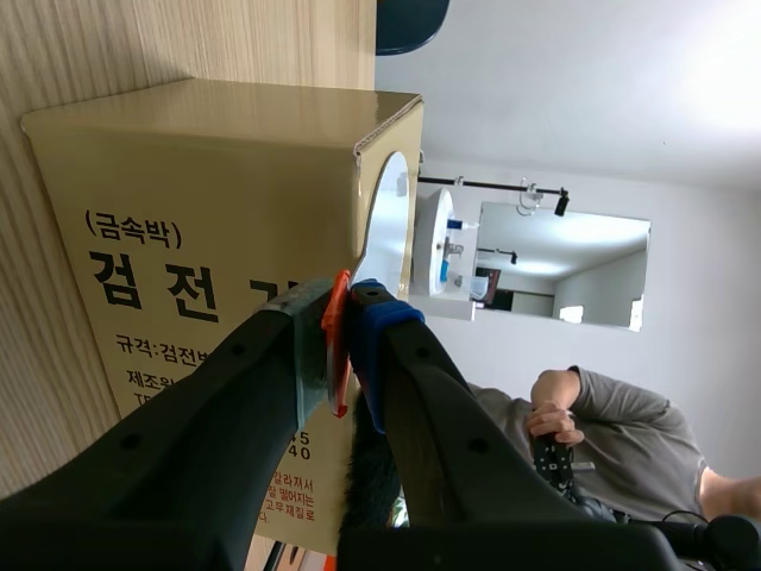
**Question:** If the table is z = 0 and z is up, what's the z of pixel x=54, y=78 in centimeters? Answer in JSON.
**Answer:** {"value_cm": 0}

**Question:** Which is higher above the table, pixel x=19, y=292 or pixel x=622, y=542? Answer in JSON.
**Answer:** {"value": "pixel x=622, y=542"}

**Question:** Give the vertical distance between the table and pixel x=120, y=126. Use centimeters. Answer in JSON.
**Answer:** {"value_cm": 3}

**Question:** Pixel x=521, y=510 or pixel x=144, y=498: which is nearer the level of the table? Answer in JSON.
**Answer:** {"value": "pixel x=144, y=498"}

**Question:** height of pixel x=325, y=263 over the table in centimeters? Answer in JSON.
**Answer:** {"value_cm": 9}

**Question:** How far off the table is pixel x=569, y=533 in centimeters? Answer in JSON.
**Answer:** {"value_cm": 14}

